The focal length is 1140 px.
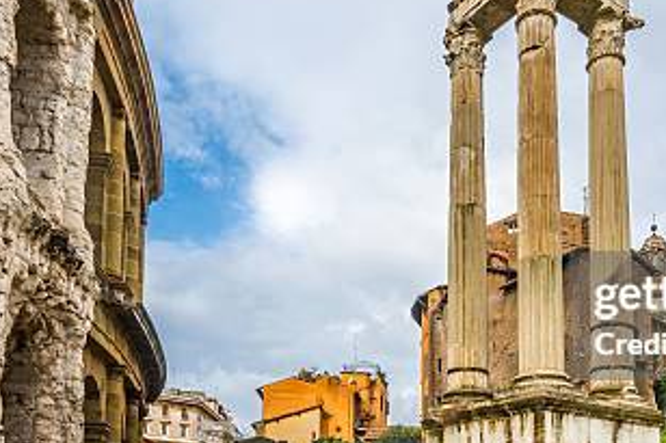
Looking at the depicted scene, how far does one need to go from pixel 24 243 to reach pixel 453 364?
9.96 meters

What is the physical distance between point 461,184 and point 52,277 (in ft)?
31.3

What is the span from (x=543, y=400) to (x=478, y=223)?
16.4ft

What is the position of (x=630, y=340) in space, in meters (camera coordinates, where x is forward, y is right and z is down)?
(20.43, 5.38, 2.16)

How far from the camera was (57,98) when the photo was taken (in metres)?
16.8

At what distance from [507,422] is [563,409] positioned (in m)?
1.01

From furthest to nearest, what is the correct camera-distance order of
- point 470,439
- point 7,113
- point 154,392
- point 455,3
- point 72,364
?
point 154,392 > point 455,3 > point 470,439 > point 72,364 > point 7,113

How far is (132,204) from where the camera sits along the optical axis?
2655cm

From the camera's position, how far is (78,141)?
1739 cm

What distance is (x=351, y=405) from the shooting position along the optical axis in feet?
223

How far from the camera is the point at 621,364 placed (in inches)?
797

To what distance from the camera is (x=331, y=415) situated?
220ft

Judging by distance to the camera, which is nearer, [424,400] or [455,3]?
[455,3]

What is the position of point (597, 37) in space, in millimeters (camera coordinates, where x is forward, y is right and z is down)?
(21927, 5186, -3603)

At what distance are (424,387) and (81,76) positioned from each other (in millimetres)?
40107

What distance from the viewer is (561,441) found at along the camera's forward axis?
18.3m

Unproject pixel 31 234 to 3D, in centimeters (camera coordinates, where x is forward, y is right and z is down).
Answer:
(1440, -365, 15)

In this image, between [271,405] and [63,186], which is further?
[271,405]

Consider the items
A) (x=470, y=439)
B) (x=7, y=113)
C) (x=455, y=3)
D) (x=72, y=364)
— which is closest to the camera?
(x=7, y=113)

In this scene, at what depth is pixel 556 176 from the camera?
20366 millimetres

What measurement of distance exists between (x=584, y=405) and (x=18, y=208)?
986 cm

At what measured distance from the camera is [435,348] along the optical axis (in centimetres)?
5287

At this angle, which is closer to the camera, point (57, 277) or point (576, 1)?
point (57, 277)
